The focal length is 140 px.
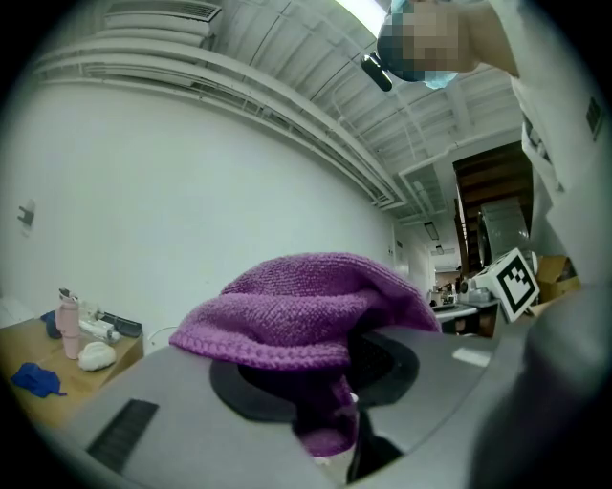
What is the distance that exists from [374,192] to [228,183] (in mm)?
2115

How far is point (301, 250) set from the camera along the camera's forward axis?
4.290ft

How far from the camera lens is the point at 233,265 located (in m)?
0.947

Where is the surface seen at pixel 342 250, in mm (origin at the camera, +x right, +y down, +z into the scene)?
(420, 88, 1648)

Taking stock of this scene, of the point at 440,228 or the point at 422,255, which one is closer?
the point at 440,228

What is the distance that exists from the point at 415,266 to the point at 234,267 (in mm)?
4369

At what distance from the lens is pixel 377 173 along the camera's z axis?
1714 millimetres

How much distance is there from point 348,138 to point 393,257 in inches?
88.44

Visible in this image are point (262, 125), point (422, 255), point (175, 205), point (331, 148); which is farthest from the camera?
point (422, 255)

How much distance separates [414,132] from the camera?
1267mm

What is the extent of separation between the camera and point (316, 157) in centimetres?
165.7

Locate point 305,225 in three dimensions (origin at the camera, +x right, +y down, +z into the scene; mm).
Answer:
(-11, -168, 1385)

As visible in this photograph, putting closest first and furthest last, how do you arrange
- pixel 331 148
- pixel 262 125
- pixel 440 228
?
pixel 262 125
pixel 331 148
pixel 440 228

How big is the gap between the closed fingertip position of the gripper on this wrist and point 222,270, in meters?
0.987

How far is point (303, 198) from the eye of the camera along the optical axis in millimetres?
1424

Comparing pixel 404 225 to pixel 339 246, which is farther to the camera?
pixel 404 225

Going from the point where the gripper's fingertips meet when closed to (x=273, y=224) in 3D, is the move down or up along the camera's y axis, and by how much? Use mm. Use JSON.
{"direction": "up", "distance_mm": 207}

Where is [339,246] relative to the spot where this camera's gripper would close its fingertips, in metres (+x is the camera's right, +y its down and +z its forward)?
(0.373, -0.011, 1.518)

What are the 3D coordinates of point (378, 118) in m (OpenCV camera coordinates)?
(0.832, -1.452, 1.268)

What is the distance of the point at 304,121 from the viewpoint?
3.702 ft

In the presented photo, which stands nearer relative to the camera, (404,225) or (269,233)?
(269,233)

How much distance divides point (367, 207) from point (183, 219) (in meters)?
2.334

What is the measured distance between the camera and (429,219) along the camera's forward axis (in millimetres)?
2633

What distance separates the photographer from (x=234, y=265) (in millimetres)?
951

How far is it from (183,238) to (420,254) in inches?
218.90

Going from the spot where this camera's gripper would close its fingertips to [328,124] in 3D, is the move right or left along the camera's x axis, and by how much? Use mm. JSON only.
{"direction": "right", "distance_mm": 197}

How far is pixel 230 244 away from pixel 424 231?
191.43 inches
